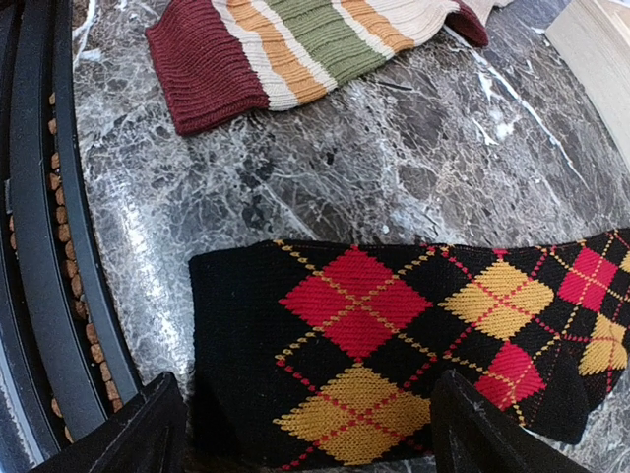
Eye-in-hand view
Work out how far left or right the argyle sock located at (x=327, y=342) is from the claw. Answer in cm. Format: JSON Positive means right. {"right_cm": 0.6}
How far ahead along the tool axis is the argyle sock located at (x=327, y=342) from the TCP, in cm? Format: JSON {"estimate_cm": 2.1}
Up or down from the gripper's aim in the wrist cam: how far to the argyle sock located at (x=327, y=342), in cm? Format: JSON Positive means down. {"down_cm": -0.8}
